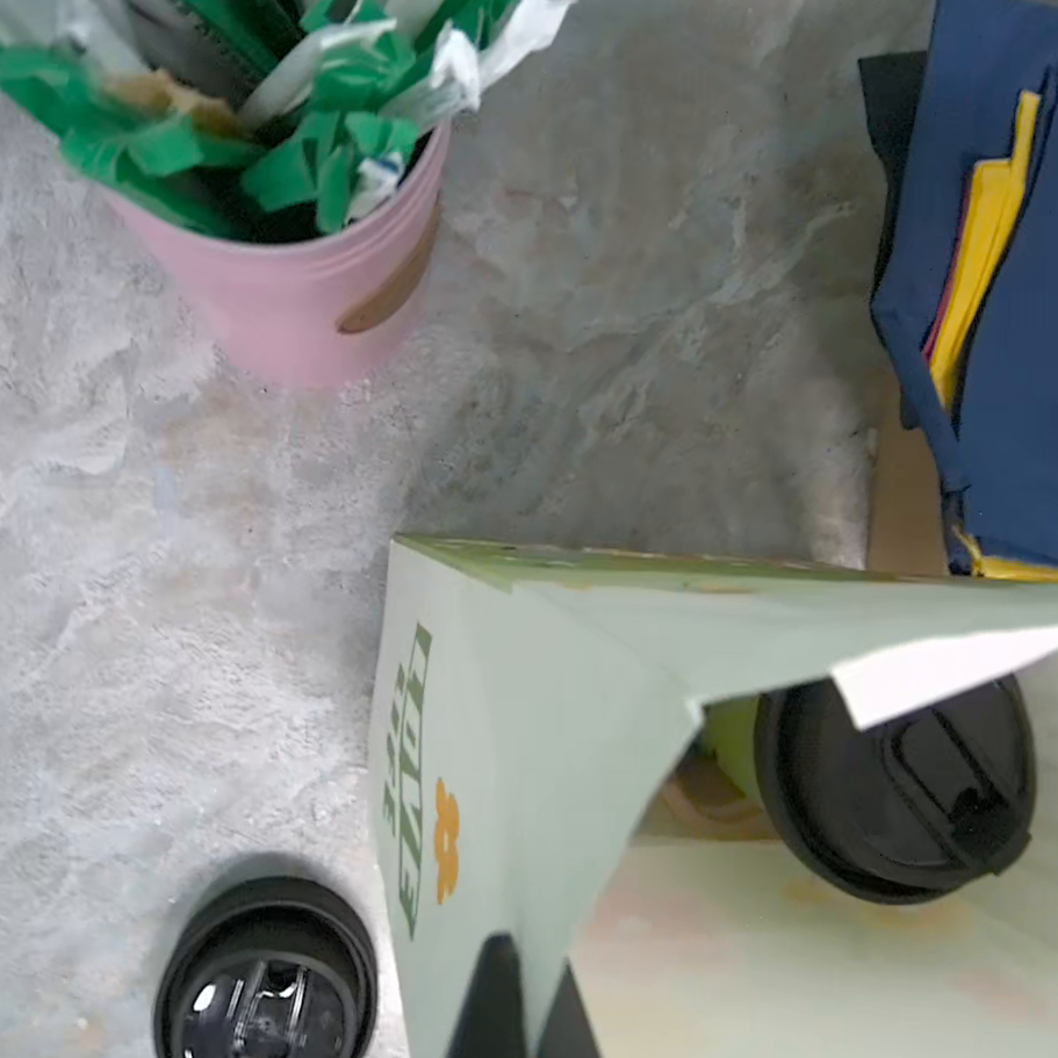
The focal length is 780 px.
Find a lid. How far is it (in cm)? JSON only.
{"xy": [267, 1001], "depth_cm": 31.2}
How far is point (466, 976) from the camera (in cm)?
10.8
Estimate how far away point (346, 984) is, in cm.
31.5
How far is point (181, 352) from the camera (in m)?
0.34
